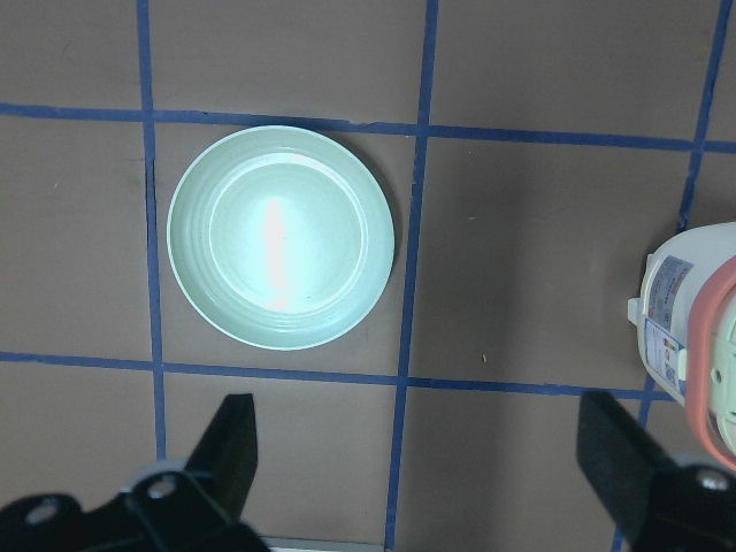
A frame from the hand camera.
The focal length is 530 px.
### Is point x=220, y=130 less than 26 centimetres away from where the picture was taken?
no

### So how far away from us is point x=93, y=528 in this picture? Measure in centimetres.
Looks like 9.6 centimetres.

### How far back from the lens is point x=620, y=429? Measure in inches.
It's 4.9 inches away.

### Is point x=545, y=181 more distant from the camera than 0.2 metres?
yes

